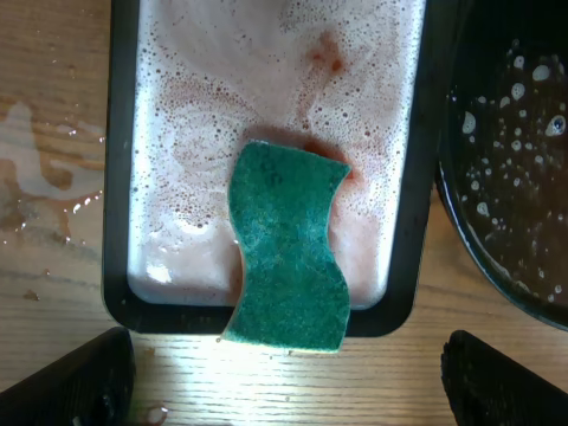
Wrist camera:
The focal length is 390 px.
### Checking: how far is the silver pan near (121, 178) from my camera right now?
(A) 233 mm
(B) 374 mm
(A) 233 mm

### How far away does pixel (393, 326) sit from the point where this was shot?
(A) 71 mm
(B) 135 mm
(C) 255 mm
(C) 255 mm

### Please estimate how far the silver pan near (121, 178) lies from the puddle near (14, 149).
(A) 92 mm
(B) 65 mm
(B) 65 mm

### Roughly how far is pixel (336, 233) from the green sponge near (289, 241) in the actual scene?
(A) 48 mm
(B) 10 mm
(C) 104 mm
(D) 22 mm
(A) 48 mm

### Please verify whether the lens is less than 440 mm from the puddle near (14, 149).
(A) No
(B) Yes
(B) Yes

### What's the camera depth reading for pixel (369, 211)?
(A) 262 mm
(B) 411 mm
(A) 262 mm

### Pixel (393, 326) is how far from pixel (250, 179)?
(A) 136 mm
(B) 46 mm
(C) 79 mm
(A) 136 mm

